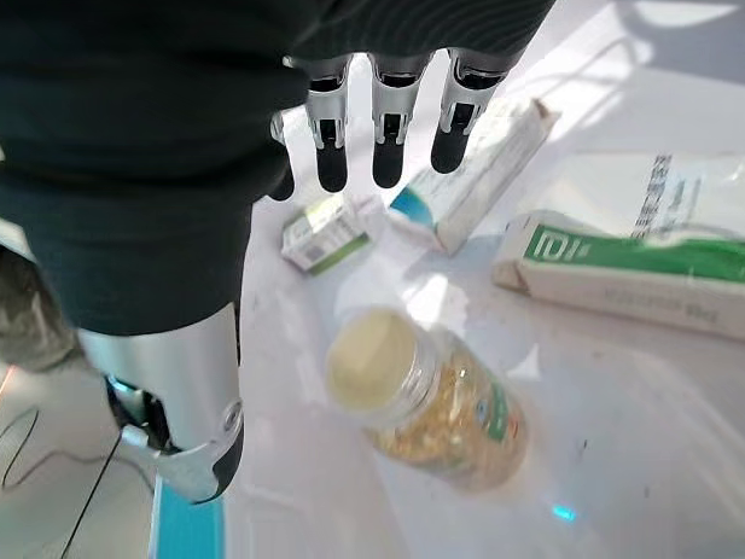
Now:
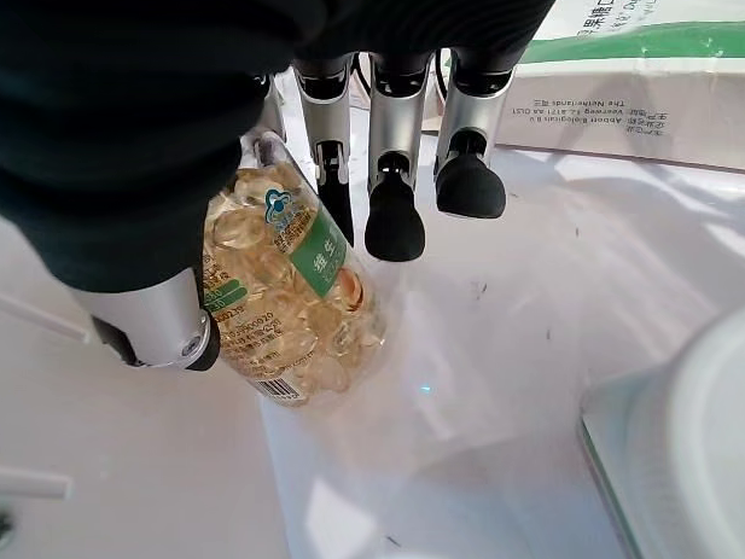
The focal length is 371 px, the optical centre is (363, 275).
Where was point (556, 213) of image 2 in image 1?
[637, 378]
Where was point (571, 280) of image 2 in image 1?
[659, 443]
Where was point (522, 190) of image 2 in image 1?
[601, 350]
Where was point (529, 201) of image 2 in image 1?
[612, 365]
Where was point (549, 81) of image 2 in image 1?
[617, 281]
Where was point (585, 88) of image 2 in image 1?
[647, 288]
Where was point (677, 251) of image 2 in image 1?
[743, 422]
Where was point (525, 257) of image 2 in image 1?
[617, 418]
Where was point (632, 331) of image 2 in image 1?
[715, 491]
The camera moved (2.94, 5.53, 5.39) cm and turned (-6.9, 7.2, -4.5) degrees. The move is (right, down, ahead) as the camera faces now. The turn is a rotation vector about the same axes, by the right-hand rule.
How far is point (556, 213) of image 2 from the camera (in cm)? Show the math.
Match in image 1: (637, 378)
Lens distortion: small
Without the rotation = (637, 378) rotated by (6.9, -7.2, 4.5) degrees = (559, 342)
Shift in y = 342 - 213 = 129 px
Pixels from centre = 342 - 275 = 67 px
Depth = (focal length * move down - pixels from centre * move ahead) / shift = (371 * 5.53 - 67 * 5.39) / 129 = (2051.63 - 361.13) / 129 = 1690.5 / 129 = 13.1 cm
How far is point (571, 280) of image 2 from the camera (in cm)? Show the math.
Match in image 1: (659, 443)
Lens distortion: small
Without the rotation = (659, 443) rotated by (6.9, -7.2, 4.5) degrees = (568, 399)
Shift in y = 399 - 280 = 119 px
Pixels from centre = 399 - 275 = 124 px
Depth = (focal length * move down - pixels from centre * move ahead) / shift = (371 * 5.53 - 124 * 5.39) / 119 = (2051.63 - 668.36) / 119 = 1383.27 / 119 = 11.6 cm
